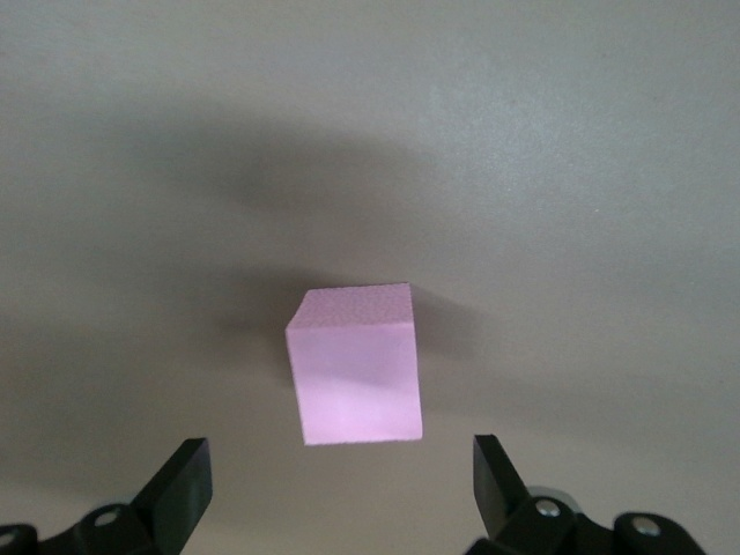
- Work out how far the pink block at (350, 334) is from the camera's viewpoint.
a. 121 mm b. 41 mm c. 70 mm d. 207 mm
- d
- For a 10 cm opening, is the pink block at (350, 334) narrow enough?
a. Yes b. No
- a
